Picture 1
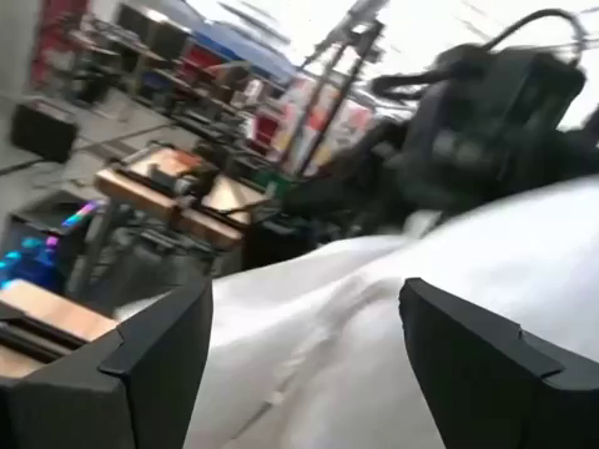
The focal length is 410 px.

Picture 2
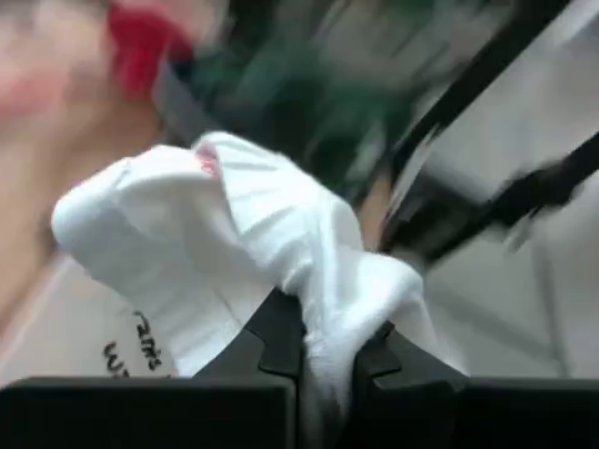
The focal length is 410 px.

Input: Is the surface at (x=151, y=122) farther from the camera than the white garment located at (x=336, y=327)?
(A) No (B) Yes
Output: (B) Yes
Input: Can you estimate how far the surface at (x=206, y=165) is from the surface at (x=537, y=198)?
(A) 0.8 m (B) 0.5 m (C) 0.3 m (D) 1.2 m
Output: (A) 0.8 m
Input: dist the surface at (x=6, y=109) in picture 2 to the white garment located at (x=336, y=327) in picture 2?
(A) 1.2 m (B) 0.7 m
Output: (B) 0.7 m
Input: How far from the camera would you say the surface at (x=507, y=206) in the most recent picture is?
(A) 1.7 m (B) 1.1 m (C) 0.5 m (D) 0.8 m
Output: (D) 0.8 m
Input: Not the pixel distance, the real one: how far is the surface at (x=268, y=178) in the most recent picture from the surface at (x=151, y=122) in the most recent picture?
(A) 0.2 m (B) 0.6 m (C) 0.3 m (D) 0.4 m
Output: (B) 0.6 m
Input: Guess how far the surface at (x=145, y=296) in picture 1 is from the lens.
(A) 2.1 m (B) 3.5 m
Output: (A) 2.1 m
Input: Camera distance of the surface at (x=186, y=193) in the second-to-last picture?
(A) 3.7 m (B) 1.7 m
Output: (B) 1.7 m
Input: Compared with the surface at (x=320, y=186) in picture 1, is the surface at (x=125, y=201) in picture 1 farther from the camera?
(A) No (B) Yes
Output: (B) Yes
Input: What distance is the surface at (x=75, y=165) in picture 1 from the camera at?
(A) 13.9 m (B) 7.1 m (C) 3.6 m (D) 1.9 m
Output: (C) 3.6 m
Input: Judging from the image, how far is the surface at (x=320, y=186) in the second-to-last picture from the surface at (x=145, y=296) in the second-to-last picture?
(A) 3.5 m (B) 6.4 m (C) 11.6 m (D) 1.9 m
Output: (D) 1.9 m
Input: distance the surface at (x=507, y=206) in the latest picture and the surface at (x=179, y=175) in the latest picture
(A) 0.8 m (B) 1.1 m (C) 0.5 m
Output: (A) 0.8 m
